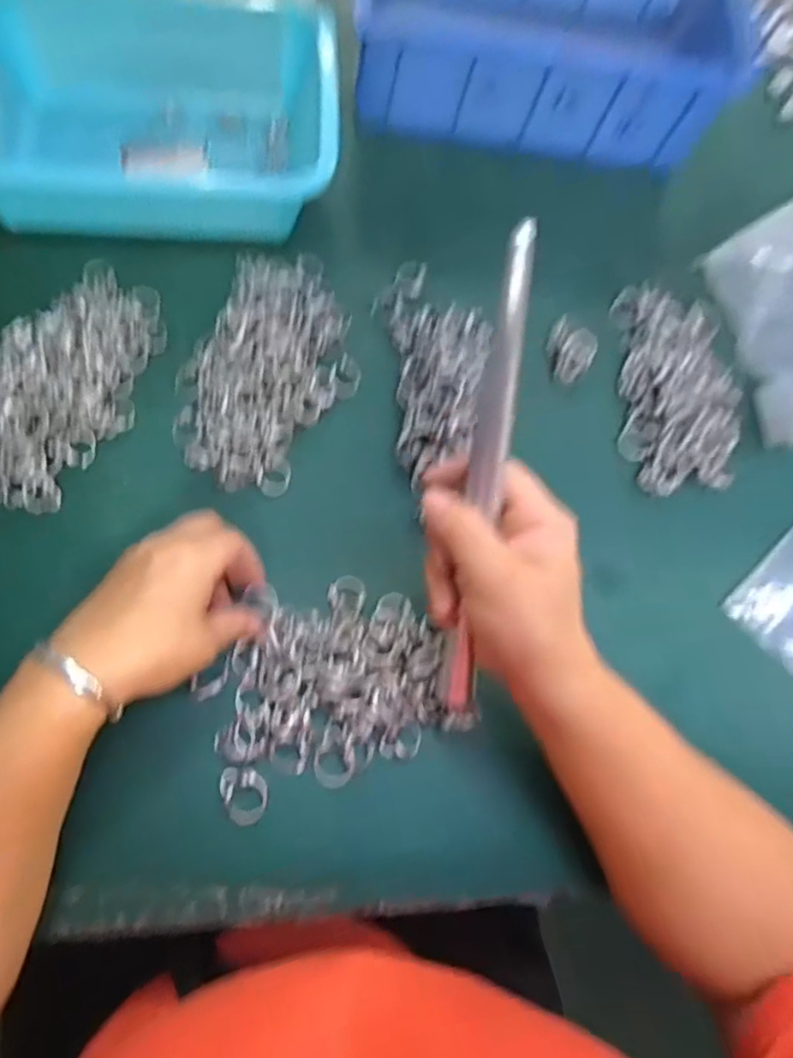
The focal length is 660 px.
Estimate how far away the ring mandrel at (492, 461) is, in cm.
32.1
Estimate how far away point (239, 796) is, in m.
0.360
